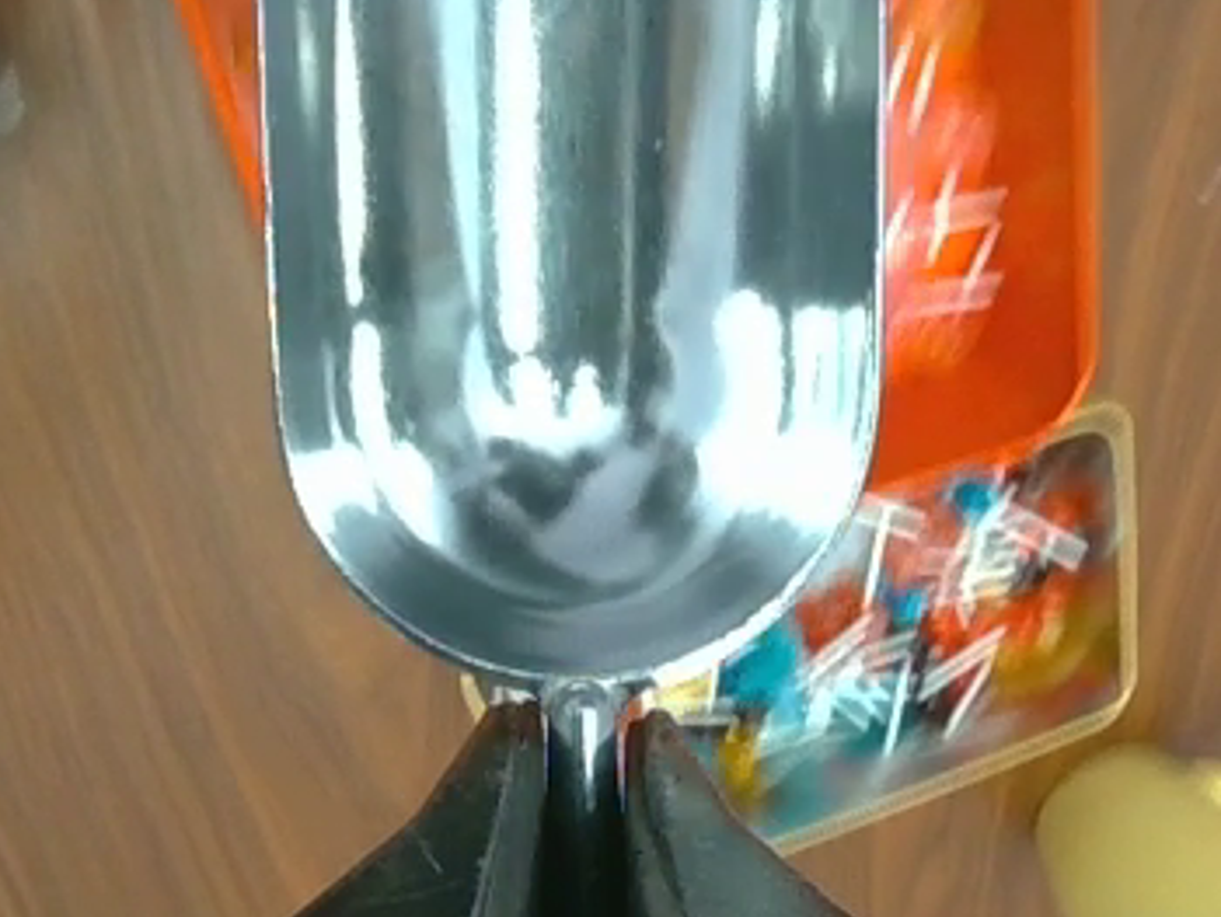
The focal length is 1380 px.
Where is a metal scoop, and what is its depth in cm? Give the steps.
Pixel: (566, 165)
Edges: (319, 533), (832, 533)
Span in pixels = 832 − 319 = 513 px
True span ≈ 4.8 cm
Depth = focal length × true span ÷ span in pixels = 1380 × 4.8 ÷ 513 = 12.9 cm
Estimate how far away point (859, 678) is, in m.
0.440
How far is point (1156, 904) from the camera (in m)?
0.451
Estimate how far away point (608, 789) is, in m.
0.121
